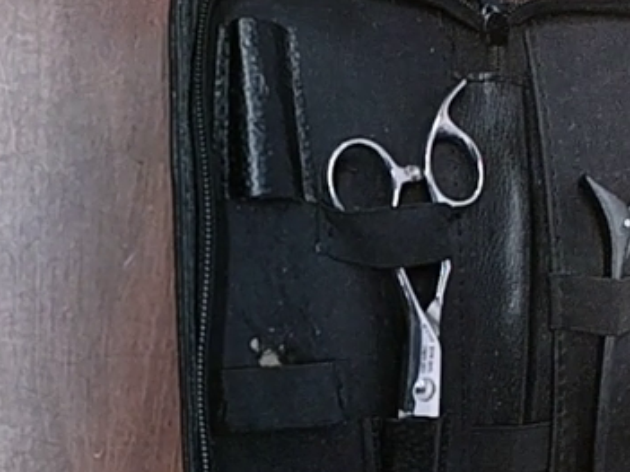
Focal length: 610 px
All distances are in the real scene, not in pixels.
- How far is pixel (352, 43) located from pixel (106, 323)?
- 11.4 centimeters
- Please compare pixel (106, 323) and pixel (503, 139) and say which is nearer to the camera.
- pixel (106, 323)
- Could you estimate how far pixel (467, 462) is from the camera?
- 18.5 centimeters
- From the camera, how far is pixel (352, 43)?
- 18.7 centimeters
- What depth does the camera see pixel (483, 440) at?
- 18.7 centimeters
